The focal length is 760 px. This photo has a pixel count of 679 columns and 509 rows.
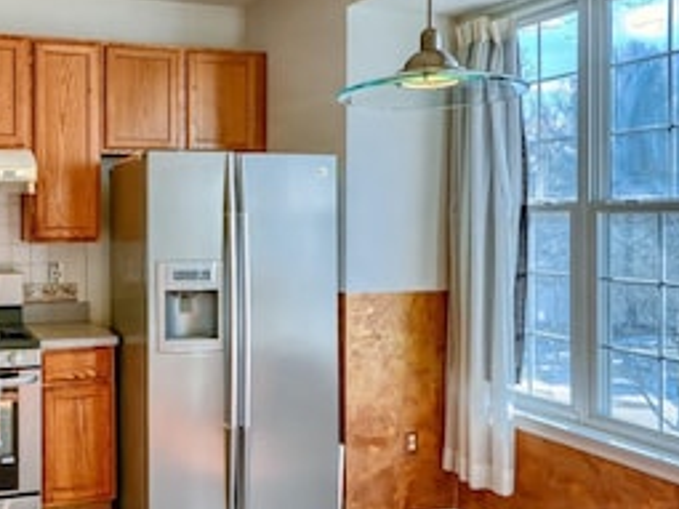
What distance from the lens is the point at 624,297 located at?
3439 mm

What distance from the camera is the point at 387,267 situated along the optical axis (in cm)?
386

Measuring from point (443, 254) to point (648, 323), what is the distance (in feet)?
3.11

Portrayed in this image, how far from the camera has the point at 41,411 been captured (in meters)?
3.44

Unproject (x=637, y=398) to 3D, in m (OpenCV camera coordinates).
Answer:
(1.08, 0.54, 3.39)

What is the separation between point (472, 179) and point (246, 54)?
1.42 m

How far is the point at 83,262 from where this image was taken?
4.09 meters

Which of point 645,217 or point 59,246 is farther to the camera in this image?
point 59,246

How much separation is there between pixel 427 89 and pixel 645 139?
4.99ft

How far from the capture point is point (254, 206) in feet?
11.4

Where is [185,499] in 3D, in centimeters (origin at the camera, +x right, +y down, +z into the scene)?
(-70, 109, 343)

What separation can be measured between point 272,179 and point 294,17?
104 centimetres

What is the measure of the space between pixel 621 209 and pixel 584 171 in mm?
233

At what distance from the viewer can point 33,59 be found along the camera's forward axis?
11.7ft

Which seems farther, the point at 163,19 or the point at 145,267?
the point at 163,19

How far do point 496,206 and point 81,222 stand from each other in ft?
6.53

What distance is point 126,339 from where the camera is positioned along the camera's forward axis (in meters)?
3.63

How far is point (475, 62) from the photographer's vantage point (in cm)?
375

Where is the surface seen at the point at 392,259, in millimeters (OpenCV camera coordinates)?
(217, 18, 3872)

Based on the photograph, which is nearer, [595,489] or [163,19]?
[595,489]

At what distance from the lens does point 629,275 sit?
3410mm
